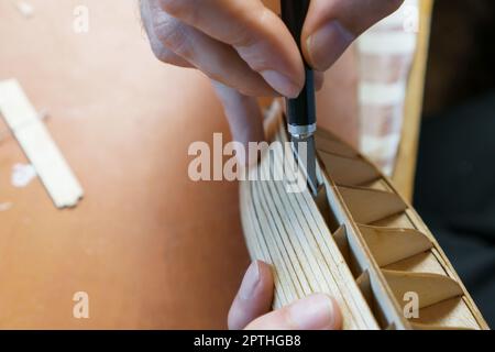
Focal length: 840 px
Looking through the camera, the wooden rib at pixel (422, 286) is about 29.9 cm away.
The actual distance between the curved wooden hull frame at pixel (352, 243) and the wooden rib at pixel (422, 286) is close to 3.0 cm.
